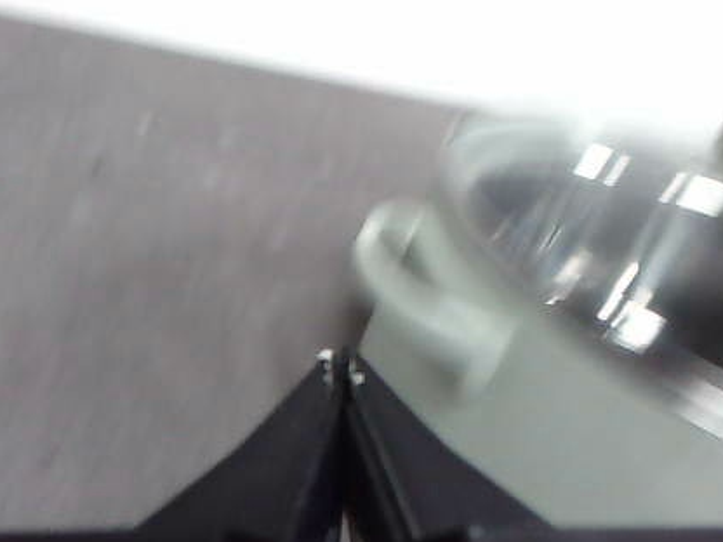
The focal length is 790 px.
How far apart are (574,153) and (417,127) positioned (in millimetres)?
379

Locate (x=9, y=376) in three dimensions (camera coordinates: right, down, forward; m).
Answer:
(-0.157, 0.047, 0.353)

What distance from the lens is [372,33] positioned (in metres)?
0.785

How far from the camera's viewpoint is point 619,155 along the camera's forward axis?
395 mm

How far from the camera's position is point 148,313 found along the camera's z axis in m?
0.418

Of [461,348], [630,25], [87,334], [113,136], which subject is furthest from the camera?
[630,25]

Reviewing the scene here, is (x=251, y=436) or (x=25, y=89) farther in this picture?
(x=25, y=89)

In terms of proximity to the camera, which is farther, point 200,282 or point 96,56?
point 96,56

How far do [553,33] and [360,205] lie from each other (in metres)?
0.369

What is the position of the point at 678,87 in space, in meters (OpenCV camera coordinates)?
(0.358, -0.208, 0.894)

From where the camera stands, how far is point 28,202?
475 mm

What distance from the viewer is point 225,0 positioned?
28.91 inches

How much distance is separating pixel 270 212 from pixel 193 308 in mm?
132

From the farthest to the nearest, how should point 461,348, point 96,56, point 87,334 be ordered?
point 96,56 > point 87,334 > point 461,348

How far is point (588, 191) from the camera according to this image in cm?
39.4

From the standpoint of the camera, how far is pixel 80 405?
351 mm

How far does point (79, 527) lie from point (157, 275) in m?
0.175

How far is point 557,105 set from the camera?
2.881ft

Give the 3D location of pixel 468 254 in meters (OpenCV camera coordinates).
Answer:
(0.038, -0.006, 0.278)

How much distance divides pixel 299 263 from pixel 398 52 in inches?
15.02

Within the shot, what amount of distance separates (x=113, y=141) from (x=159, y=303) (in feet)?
0.651

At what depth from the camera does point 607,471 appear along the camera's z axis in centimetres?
24.8

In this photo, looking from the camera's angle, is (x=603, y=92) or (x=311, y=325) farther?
(x=603, y=92)
